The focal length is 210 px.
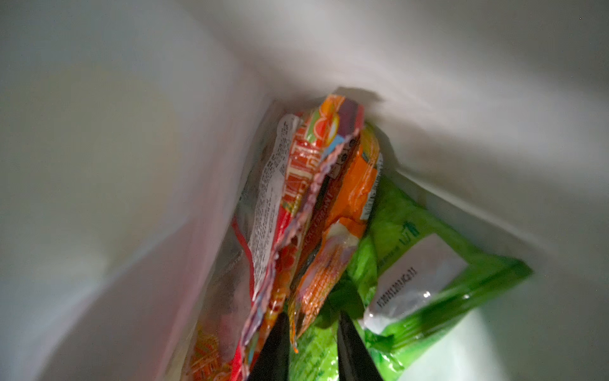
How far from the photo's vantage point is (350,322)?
0.273 feet

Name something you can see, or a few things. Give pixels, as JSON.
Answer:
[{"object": "green bag", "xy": [412, 264]}, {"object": "orange packet", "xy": [346, 205]}, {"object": "red bag", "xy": [273, 205]}]
